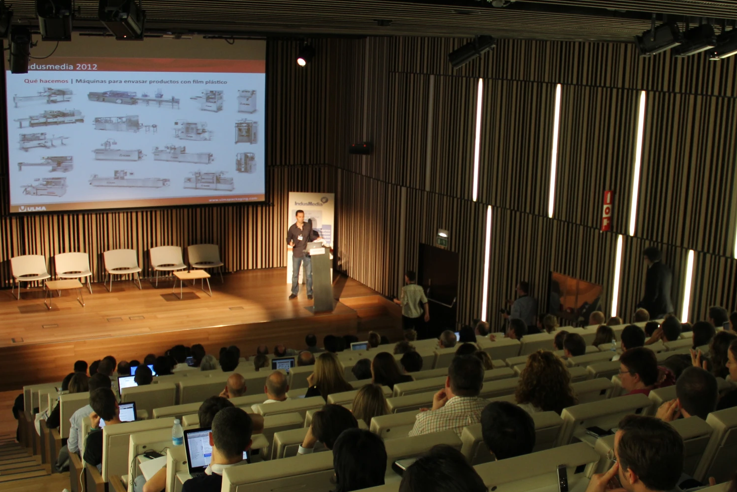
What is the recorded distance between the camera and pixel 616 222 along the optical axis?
1045 centimetres

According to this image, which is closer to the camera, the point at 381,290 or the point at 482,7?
the point at 482,7

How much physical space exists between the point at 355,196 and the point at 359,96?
75.5 inches

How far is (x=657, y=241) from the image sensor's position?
9858mm

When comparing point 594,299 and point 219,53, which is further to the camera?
point 219,53

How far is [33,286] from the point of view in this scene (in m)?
15.1

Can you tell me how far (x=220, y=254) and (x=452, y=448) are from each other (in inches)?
561

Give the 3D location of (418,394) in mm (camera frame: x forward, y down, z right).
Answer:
(5108, 897, 307)

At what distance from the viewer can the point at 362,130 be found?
16.2 metres

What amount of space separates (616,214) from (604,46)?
2089mm

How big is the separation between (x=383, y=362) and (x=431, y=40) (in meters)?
9.11

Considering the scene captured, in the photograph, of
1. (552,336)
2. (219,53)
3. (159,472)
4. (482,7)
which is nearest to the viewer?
(159,472)

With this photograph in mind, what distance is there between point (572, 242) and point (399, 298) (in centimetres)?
482

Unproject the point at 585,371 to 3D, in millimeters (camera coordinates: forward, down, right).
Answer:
(5698, 856, 1476)

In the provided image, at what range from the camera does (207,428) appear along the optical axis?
435 cm

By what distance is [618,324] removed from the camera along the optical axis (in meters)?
8.90

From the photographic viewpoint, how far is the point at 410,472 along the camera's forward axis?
236 centimetres

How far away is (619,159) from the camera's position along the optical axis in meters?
10.4

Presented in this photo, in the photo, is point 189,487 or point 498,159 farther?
point 498,159

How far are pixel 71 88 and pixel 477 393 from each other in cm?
1225

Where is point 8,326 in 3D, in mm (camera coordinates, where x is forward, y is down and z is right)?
(13008, 1201, -5358)

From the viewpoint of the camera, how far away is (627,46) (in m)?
10.1

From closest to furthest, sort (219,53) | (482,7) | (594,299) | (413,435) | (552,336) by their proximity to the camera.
(413,435) < (482,7) < (552,336) < (594,299) < (219,53)
